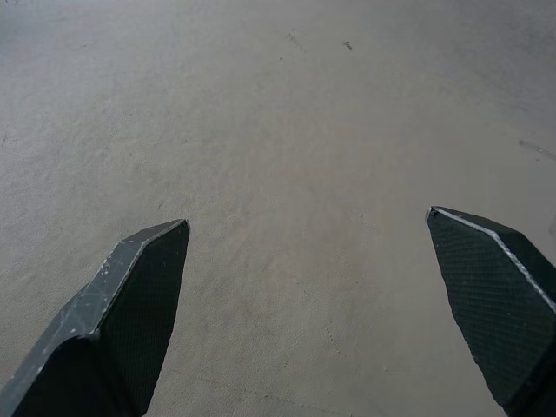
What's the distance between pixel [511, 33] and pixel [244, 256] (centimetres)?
27.6 cm.
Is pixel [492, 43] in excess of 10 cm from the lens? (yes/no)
Yes.
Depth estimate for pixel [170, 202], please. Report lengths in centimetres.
14.2 cm.
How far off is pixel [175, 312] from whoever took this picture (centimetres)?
9.2 cm.
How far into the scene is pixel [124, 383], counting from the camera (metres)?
0.061 m.
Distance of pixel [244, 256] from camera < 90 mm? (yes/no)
No.
